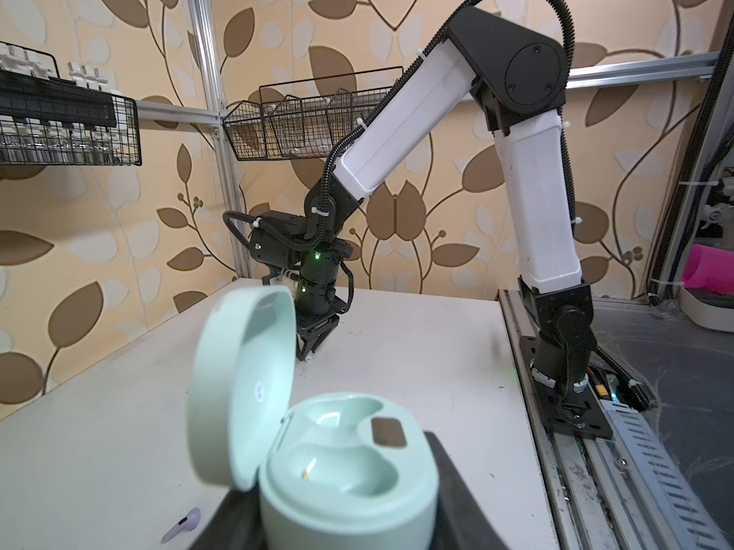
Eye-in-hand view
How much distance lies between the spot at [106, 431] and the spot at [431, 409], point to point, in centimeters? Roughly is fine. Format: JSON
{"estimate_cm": 44}
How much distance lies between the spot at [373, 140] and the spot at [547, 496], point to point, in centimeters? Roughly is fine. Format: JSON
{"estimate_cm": 40}
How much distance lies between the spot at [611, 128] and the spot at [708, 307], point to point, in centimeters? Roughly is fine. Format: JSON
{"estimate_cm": 34}
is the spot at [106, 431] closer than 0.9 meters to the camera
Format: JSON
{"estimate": true}
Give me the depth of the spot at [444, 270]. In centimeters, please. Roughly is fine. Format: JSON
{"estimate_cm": 79}
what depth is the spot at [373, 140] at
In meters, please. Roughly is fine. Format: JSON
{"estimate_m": 0.36}
